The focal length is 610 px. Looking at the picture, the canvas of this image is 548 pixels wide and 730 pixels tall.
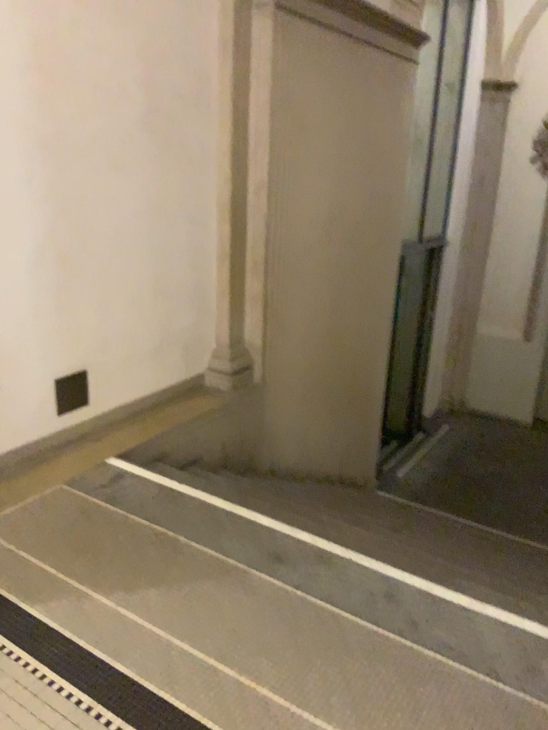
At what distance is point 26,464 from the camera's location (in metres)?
3.10

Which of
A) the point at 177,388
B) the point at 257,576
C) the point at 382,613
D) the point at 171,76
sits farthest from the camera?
the point at 177,388

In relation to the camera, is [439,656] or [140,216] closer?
[439,656]

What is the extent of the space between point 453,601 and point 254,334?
2.42 m

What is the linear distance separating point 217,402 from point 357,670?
7.55ft

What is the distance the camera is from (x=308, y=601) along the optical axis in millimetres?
2191

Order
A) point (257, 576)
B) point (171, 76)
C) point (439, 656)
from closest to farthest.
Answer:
point (439, 656), point (257, 576), point (171, 76)

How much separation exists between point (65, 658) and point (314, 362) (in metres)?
3.31

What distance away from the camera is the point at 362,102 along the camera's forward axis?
480 cm

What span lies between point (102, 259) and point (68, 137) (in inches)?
25.0

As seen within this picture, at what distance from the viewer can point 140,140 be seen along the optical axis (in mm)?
3305

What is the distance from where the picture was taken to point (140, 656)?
1.92m

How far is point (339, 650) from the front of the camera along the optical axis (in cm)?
198

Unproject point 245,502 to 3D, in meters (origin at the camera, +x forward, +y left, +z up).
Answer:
(2.96, 0.14, -0.68)

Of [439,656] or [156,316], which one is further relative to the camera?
[156,316]

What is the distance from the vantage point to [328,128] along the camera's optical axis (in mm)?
4426

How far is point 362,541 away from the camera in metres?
2.90

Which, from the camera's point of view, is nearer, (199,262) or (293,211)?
(199,262)

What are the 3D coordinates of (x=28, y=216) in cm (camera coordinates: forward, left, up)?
(282, 114, 68)

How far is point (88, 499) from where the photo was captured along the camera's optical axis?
277cm

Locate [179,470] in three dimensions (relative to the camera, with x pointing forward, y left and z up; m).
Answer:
(3.59, 0.56, -0.63)

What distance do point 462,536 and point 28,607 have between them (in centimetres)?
286

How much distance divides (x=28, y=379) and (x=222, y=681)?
181 centimetres
